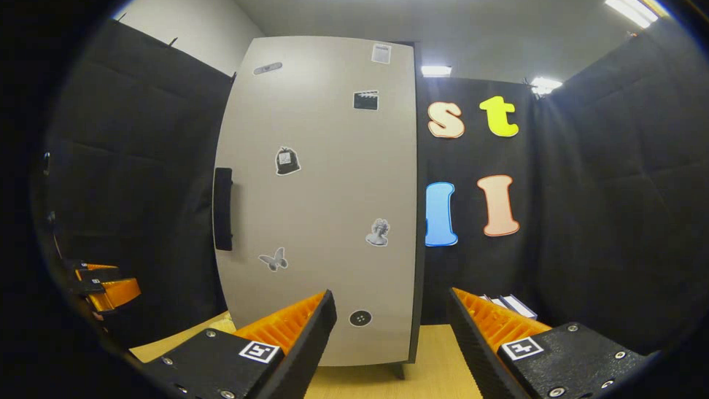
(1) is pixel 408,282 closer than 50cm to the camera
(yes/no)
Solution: Yes.
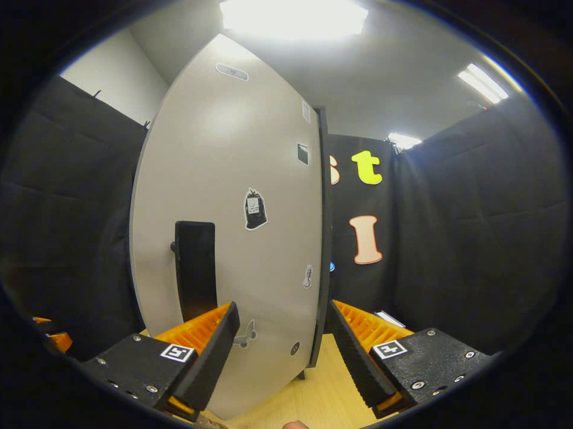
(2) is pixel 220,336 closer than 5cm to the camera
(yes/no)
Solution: No.
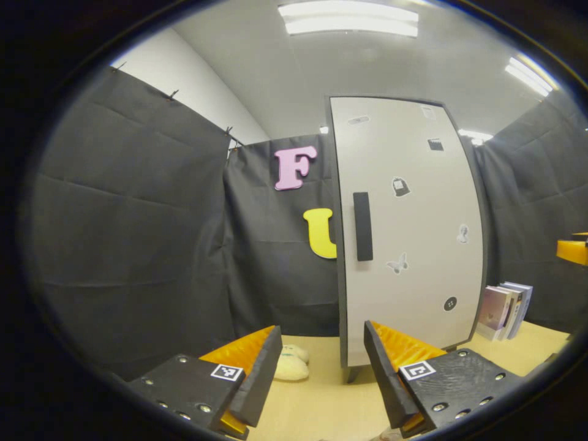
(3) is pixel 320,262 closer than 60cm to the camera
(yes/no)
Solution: No.
